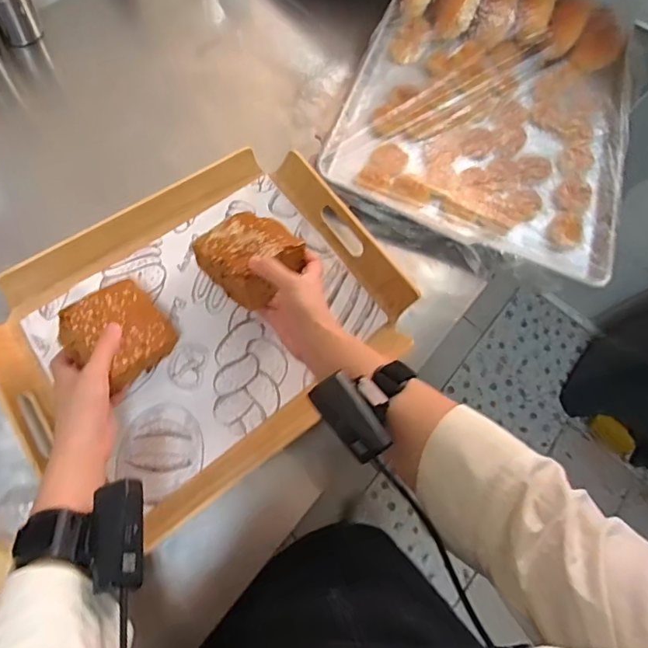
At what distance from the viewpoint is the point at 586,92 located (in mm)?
765

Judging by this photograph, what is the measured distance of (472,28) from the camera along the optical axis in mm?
754

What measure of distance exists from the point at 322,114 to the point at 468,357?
927 millimetres

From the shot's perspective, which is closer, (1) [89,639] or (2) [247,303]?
(1) [89,639]

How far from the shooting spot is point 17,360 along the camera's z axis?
1.733ft

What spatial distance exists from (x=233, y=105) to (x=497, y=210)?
416 millimetres

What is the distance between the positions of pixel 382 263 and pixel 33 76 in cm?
66.1

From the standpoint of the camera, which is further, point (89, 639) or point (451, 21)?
point (451, 21)

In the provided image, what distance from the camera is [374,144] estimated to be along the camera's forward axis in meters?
0.68

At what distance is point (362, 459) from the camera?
16.63 inches

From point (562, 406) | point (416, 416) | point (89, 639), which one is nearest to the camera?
point (89, 639)

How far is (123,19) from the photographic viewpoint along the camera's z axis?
0.84m

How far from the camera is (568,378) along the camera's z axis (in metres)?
1.49

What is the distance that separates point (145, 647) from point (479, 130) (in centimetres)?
74.2

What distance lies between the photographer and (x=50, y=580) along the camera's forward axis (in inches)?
13.94

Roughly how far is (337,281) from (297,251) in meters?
0.10

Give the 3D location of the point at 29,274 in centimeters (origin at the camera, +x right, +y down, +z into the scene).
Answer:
(-33.4, -5.7, 53.9)

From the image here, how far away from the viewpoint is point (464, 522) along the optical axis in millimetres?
397

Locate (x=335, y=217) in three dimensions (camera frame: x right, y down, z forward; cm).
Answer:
(1.2, -14.1, 63.7)

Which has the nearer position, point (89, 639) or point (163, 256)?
point (89, 639)

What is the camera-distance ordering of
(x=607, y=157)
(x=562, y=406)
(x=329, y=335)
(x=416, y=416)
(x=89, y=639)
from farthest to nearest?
(x=562, y=406) → (x=607, y=157) → (x=329, y=335) → (x=416, y=416) → (x=89, y=639)

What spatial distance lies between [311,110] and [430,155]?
19.3 cm

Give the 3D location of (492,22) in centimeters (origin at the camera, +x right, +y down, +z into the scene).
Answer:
(26.2, -47.4, 75.2)
